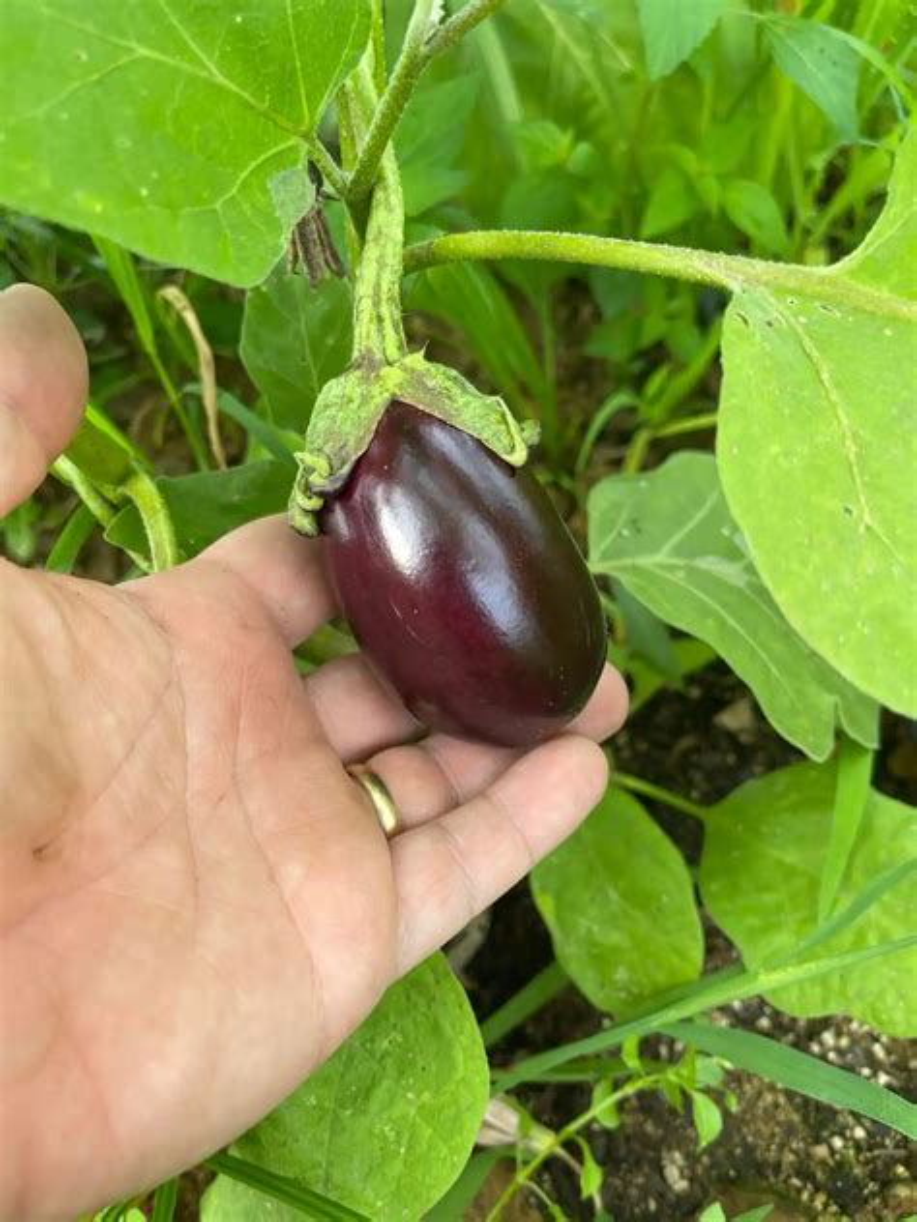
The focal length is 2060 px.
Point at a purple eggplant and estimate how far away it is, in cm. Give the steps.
Position in the image: (463, 584)
Edge pixels: (378, 426), (552, 731)
Apparent span = sqrt((552 - 378)**2 + (731 - 426)**2) = 351 px
Physical span ~ 6.7 cm
Depth = focal length * physical span / apparent span = 2060 * 6.7 / 351 = 39.3 cm
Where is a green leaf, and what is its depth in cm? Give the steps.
Position in the image: (720, 594)
Edge pixels: (616, 478), (863, 741)
Apparent span = sqrt((863 - 616)**2 + (741 - 478)**2) = 361 px
Physical span ~ 8.4 cm
Depth = focal length * physical span / apparent span = 2060 * 8.4 / 361 = 47.9 cm
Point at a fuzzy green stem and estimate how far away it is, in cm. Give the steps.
Position in the image: (378, 254)
Edge pixels: (366, 64), (382, 362)
Apparent span = sqrt((382 - 366)**2 + (362 - 64)**2) = 298 px
Physical span ~ 5.7 cm
Depth = focal length * physical span / apparent span = 2060 * 5.7 / 298 = 39.4 cm
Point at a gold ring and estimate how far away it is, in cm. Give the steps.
Position in the image: (378, 797)
Edge pixels: (358, 764), (397, 834)
Apparent span = sqrt((397 - 358)**2 + (834 - 764)**2) = 80 px
Physical span ~ 1.7 cm
Depth = focal length * physical span / apparent span = 2060 * 1.7 / 80 = 43.8 cm
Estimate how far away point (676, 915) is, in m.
0.475
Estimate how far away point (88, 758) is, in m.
0.382
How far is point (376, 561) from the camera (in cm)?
39.0
